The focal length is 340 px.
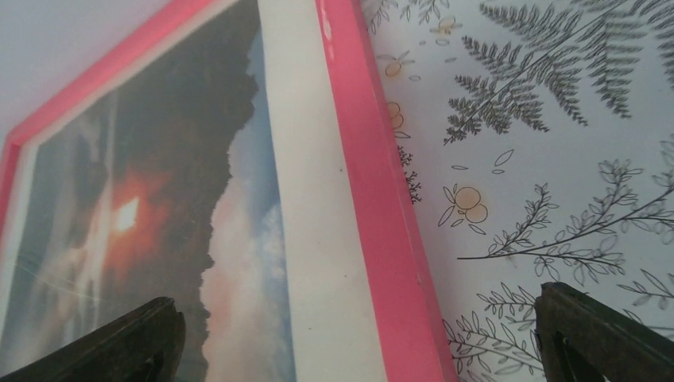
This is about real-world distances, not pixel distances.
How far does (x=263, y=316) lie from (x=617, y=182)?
16.0 cm

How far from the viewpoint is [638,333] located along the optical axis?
0.201 ft

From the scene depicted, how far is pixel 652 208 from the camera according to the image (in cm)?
11.2

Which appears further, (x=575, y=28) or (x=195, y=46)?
(x=195, y=46)

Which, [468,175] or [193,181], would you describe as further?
[193,181]

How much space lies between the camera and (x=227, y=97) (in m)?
0.226

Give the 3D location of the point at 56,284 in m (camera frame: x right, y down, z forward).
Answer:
(-0.227, 0.072, 0.271)

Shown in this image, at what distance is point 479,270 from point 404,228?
0.111ft

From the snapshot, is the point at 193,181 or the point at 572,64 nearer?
the point at 572,64

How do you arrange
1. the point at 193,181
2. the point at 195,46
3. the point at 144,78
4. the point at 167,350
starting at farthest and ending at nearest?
the point at 144,78 → the point at 195,46 → the point at 193,181 → the point at 167,350

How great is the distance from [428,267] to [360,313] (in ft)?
0.119

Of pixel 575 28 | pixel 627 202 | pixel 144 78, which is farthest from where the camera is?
pixel 144 78

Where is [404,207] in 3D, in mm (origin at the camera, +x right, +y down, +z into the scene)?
(27, 5, 139)

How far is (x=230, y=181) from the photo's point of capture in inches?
8.01

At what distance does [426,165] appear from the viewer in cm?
15.5

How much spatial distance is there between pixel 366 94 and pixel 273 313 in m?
0.116

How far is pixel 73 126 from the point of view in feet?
1.089

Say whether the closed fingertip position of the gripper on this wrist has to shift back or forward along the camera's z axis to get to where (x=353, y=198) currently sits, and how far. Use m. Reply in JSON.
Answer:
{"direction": "forward", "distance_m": 0.052}

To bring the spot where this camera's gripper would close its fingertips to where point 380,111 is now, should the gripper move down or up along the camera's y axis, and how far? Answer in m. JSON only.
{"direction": "up", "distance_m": 0.071}

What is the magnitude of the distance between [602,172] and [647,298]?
0.142ft

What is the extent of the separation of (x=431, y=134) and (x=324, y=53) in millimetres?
80

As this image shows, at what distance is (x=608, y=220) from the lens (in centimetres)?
11.7

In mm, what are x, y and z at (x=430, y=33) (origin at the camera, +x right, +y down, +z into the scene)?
(47, -82, 172)

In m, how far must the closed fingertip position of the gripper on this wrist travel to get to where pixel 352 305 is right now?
0.059

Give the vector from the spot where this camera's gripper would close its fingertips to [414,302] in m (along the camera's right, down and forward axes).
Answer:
(0.026, 0.006, 0.029)

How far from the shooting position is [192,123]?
238 mm

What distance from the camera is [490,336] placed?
0.125 metres
